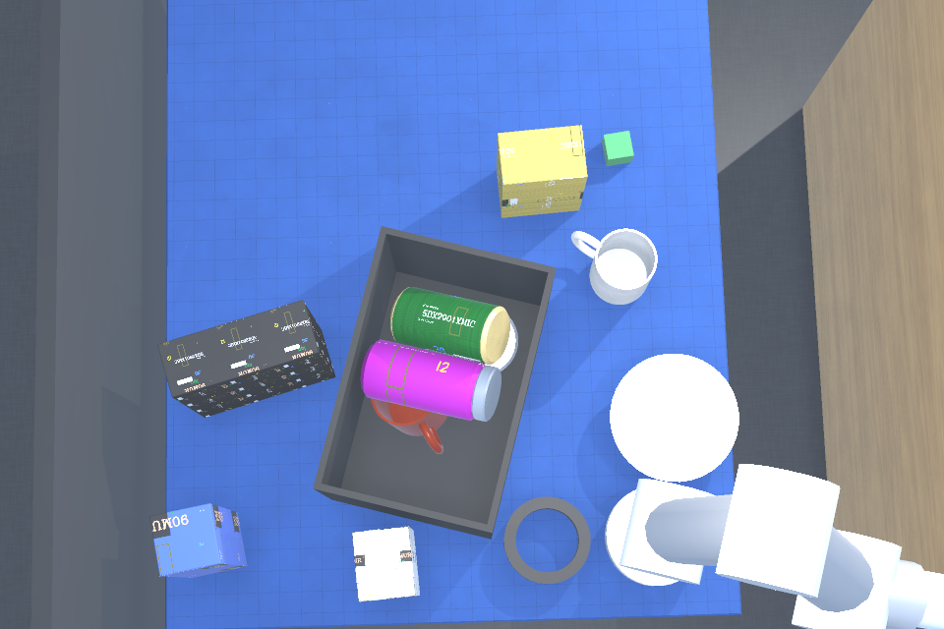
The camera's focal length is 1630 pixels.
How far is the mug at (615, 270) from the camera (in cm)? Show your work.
Physical span ≈ 9.0 cm
Opposite edges: (613, 231), (617, 304)
Span in the image = √((617 − 613)² + (304 − 231)²) = 73 px
Distance = focal length × physical span ÷ span in the image = 1630 × 9.0 ÷ 73 = 201.0 cm
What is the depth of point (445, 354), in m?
1.817
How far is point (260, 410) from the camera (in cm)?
199.9
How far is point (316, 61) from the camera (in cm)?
207.4
